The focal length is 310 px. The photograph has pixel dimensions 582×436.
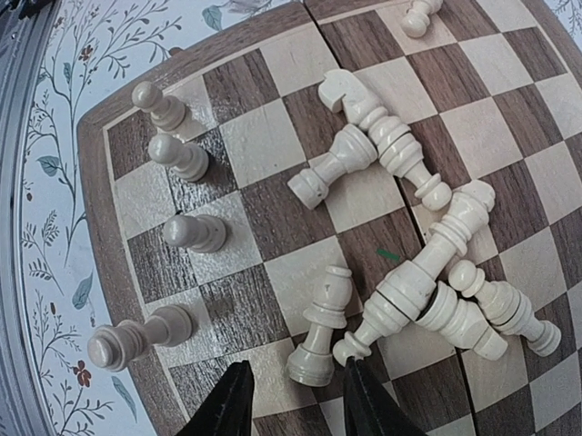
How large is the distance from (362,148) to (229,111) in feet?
0.201

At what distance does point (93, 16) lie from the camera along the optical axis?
19.2cm

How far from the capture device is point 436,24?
0.384 feet

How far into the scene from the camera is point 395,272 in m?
0.096

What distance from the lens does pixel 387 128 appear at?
3.89 inches

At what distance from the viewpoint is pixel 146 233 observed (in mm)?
128

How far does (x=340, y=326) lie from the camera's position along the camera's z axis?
0.098 meters

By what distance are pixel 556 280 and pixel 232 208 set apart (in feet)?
0.464

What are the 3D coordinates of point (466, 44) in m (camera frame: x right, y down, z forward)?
(0.081, -0.080, 0.114)

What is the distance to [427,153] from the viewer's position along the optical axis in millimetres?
112

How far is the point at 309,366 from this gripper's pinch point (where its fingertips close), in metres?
0.005

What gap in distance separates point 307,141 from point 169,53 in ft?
0.401

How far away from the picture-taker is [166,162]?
0.343 feet

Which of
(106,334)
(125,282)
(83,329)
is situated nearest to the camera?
(106,334)

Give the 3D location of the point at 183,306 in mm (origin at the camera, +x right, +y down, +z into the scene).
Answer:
(-46, 38, 121)

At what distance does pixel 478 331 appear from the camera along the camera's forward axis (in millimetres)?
87

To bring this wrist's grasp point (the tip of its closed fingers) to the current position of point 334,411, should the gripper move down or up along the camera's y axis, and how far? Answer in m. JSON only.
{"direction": "down", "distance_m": 0.025}

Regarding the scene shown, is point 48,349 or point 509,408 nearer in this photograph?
point 509,408

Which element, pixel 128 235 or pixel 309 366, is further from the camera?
pixel 128 235

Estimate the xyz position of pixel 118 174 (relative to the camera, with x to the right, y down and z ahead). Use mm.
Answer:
(-84, -20, 134)

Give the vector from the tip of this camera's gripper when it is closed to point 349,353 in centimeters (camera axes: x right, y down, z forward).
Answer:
(1.8, -0.6, 0.3)

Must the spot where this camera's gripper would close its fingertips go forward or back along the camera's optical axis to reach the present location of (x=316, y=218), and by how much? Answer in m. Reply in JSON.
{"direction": "forward", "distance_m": 0.023}

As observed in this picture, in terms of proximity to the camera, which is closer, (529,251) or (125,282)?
(529,251)

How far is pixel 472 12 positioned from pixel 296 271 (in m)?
0.153

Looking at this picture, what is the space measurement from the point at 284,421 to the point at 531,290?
0.377ft

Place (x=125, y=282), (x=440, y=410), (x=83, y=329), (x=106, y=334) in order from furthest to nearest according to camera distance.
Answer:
(x=83, y=329), (x=125, y=282), (x=440, y=410), (x=106, y=334)

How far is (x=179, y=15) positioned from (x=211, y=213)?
0.152 metres
